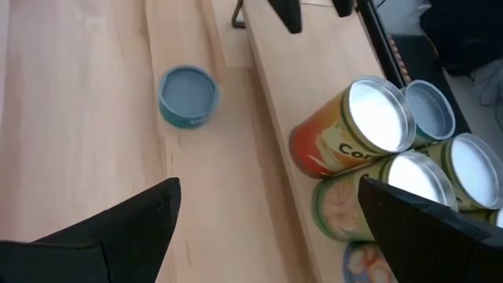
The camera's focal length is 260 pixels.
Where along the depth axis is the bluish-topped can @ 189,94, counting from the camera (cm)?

28.1 cm

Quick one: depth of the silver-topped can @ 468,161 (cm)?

22.6 cm

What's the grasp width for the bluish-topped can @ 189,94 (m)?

0.064 m

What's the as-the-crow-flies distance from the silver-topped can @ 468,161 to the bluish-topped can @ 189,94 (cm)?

27.7 cm

